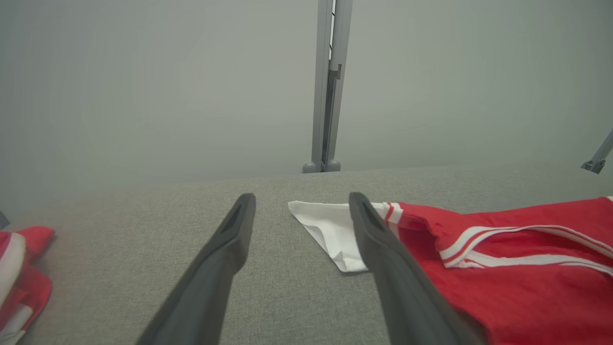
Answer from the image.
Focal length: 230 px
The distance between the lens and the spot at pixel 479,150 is 0.75 metres.
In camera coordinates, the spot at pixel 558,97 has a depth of 0.67 metres.
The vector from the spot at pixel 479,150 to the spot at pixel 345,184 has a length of 0.63 metres.
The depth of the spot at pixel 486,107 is 0.67 metres.
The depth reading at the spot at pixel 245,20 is 0.49 metres.
